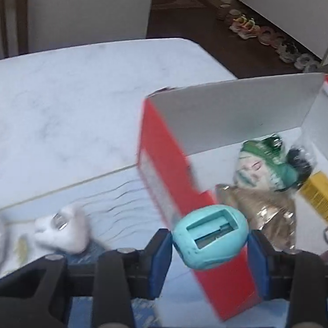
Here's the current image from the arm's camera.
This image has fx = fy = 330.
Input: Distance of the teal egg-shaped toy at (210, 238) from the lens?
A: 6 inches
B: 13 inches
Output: A
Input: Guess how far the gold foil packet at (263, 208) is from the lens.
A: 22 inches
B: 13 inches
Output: B
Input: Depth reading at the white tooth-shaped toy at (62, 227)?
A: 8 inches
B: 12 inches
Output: B
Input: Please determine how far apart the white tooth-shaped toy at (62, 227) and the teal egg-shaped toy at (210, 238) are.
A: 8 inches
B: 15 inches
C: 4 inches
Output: A
